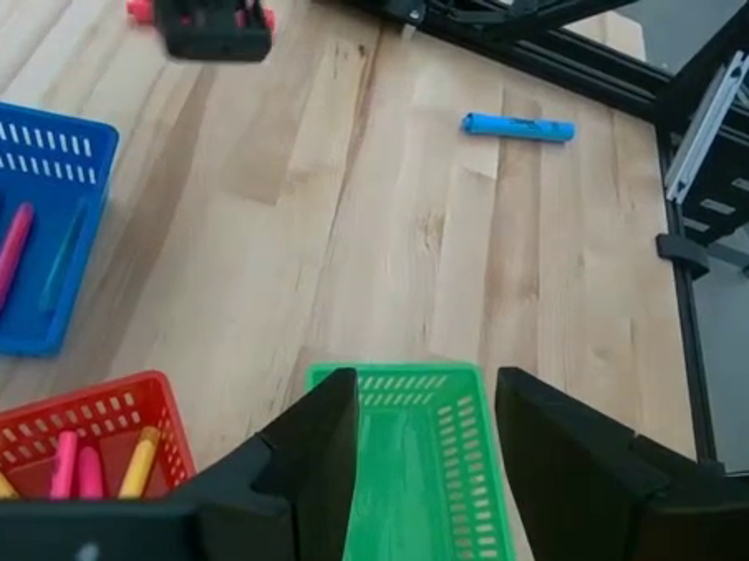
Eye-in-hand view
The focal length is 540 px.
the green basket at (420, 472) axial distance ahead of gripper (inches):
8
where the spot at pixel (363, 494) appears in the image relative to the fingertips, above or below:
below
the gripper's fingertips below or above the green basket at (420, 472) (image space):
above
